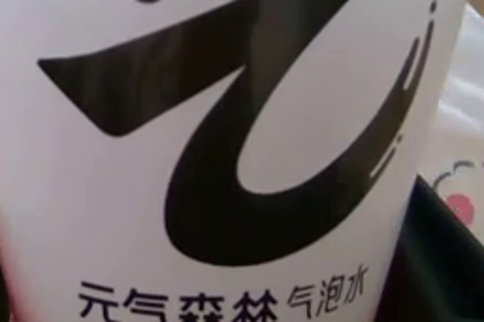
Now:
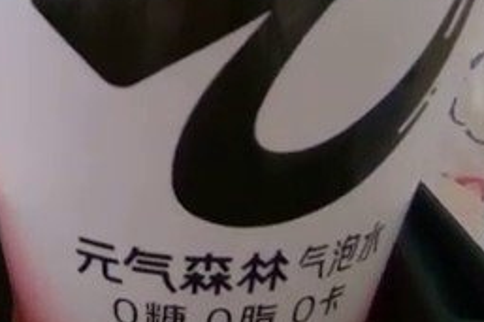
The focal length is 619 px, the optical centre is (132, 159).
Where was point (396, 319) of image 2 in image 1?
on the gripper
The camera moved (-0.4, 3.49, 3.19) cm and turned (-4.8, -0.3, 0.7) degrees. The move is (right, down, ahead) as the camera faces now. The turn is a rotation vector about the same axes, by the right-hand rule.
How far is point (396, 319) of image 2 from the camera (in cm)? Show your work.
Same point in image 1: it moves with the camera, so can't triangulate
Estimated depth ≈ 9.0 cm
